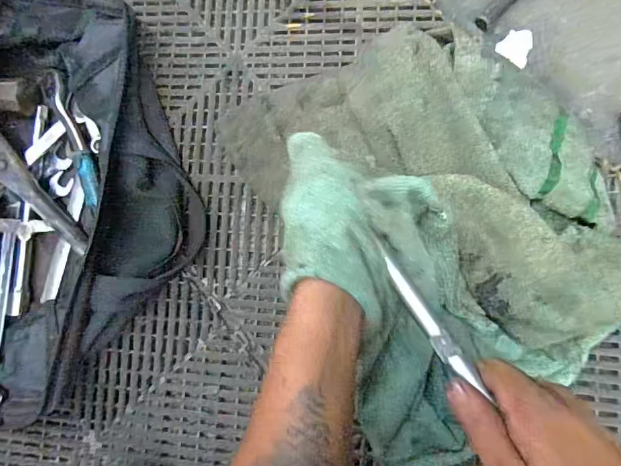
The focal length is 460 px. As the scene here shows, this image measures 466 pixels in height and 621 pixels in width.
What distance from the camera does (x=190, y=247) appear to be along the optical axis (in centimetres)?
51.6

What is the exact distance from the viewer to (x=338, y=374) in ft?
1.027

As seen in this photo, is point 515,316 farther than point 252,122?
No

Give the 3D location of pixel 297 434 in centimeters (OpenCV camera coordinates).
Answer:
(-0.9, 12.1, 28.6)

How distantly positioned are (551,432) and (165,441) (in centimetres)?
40.5

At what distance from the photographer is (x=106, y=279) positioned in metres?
0.461

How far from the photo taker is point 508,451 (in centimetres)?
26.8

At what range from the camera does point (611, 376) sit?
0.469 metres

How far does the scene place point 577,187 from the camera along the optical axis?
42.0 centimetres

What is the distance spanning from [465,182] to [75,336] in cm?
40.6

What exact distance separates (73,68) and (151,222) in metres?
0.197

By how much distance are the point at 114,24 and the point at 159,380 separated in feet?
1.326

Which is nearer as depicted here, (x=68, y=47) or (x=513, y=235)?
(x=513, y=235)

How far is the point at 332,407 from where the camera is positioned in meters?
0.301

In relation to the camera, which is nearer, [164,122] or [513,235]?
[513,235]

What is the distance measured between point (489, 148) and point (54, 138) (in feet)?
1.571

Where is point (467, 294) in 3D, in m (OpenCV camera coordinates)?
(0.139, 0.054, 0.428)

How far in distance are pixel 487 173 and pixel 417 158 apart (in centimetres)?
6.5

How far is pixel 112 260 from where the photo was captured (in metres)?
0.462

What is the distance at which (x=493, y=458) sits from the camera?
271 mm

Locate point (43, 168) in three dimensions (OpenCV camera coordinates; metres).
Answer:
(-0.318, -0.077, 0.518)
